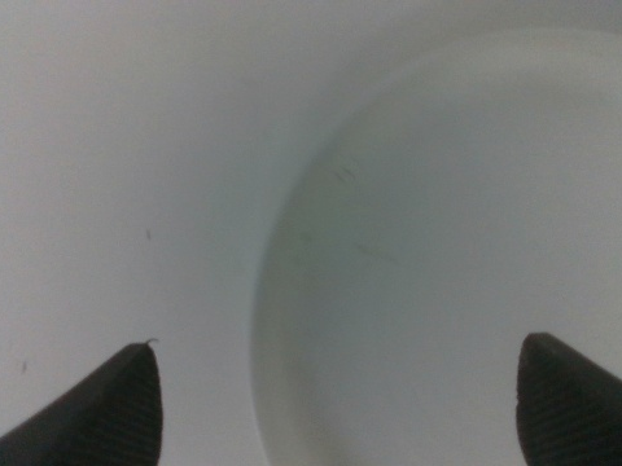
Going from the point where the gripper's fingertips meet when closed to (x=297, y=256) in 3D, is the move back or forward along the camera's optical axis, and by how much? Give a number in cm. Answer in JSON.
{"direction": "forward", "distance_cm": 8.1}

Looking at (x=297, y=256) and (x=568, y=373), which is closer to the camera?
(x=568, y=373)

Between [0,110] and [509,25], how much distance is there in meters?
0.172

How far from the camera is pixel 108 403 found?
0.094 m

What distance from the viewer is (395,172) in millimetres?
200

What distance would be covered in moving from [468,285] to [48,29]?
0.165 metres

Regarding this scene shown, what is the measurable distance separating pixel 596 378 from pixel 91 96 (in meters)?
0.172

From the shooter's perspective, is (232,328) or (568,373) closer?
(568,373)

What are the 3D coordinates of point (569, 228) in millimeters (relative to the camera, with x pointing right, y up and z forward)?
(90, 2, 204)

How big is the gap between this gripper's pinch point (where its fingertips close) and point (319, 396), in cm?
8.6

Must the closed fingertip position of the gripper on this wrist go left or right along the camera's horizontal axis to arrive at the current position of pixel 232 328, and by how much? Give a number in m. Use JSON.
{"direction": "left", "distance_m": 0.032}

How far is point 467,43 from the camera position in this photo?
0.199 m

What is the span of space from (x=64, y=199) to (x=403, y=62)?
12.3 cm

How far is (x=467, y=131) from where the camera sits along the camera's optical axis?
0.200 meters

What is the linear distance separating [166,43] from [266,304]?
94mm

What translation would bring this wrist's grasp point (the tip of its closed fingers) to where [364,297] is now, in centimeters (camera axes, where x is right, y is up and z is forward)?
(1.3, 0.9, 8.2)

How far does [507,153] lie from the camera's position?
20.1cm

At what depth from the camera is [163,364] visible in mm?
201

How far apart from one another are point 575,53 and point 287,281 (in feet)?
0.413

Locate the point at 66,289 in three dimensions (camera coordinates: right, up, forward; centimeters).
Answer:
(-8.2, -1.9, 19.9)

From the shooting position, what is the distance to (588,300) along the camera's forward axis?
20.6 centimetres

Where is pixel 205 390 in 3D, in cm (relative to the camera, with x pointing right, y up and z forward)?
(-3.6, -5.4, 20.2)

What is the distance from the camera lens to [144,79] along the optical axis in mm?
198

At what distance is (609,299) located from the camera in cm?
20.6

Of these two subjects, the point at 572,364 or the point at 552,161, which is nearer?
the point at 572,364
